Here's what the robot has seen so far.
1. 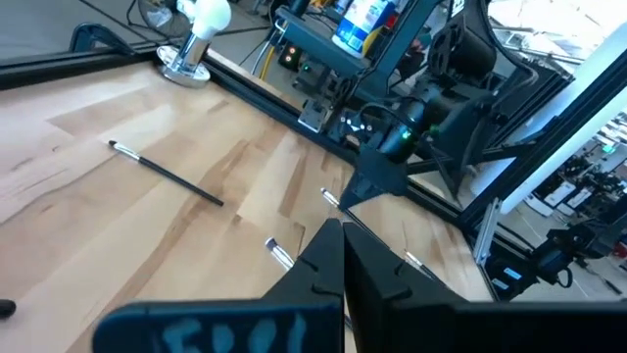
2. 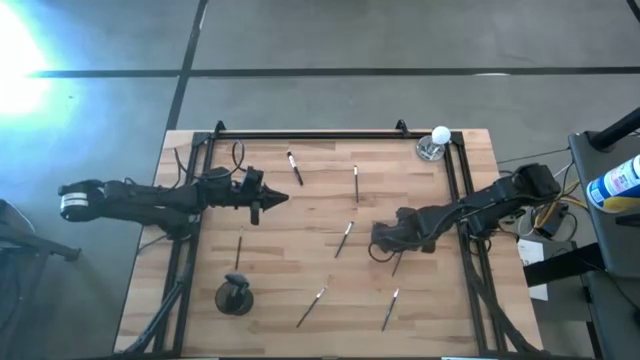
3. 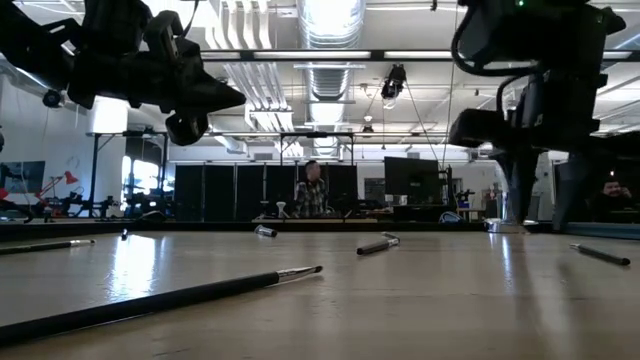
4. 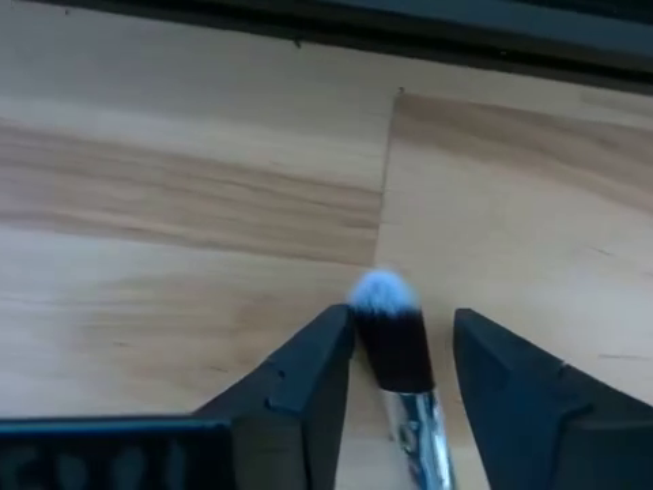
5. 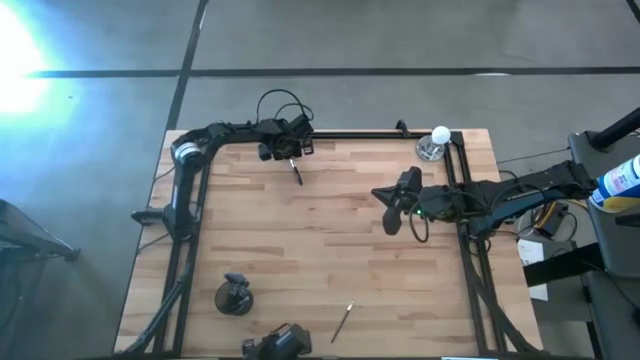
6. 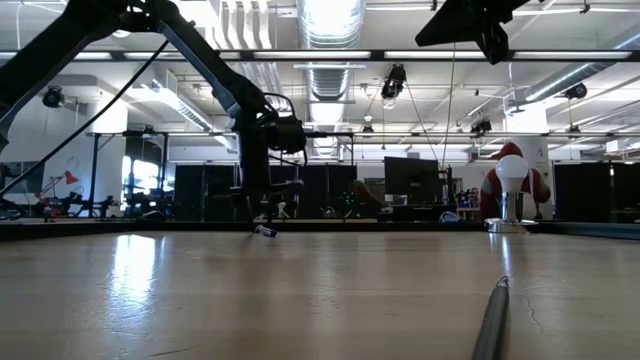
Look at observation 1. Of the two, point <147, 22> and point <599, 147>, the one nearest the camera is point <147, 22>.
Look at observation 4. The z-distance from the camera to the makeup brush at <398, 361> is 0.3 feet.
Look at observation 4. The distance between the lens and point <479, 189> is 0.3 feet.
